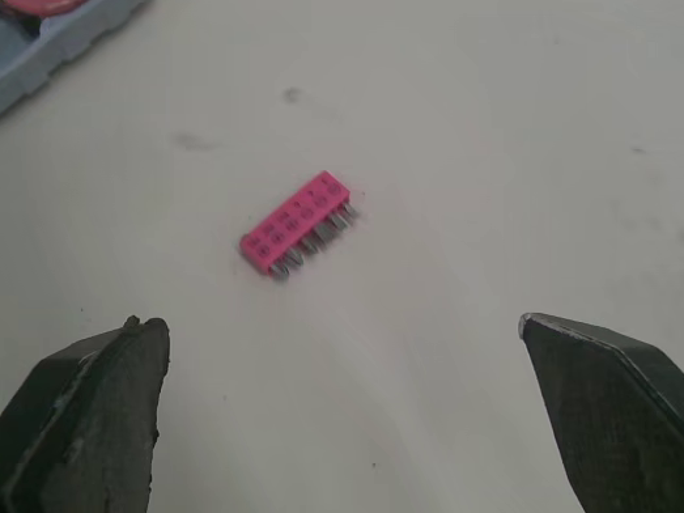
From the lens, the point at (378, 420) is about 17 centimetres away.
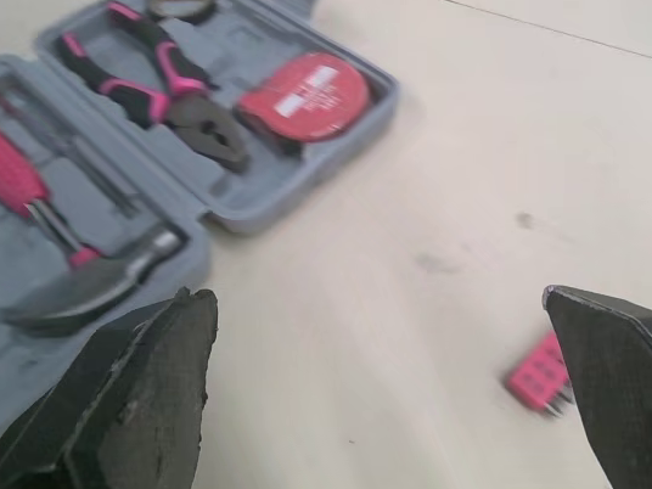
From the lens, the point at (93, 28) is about 31 centimetres away.
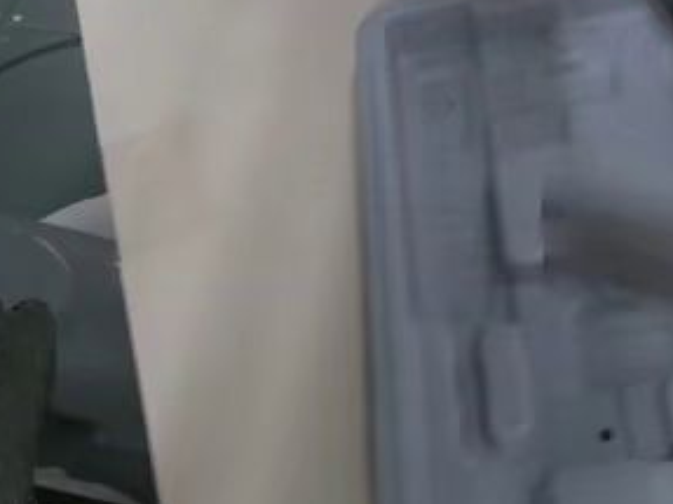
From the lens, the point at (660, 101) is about 24 centimetres away.
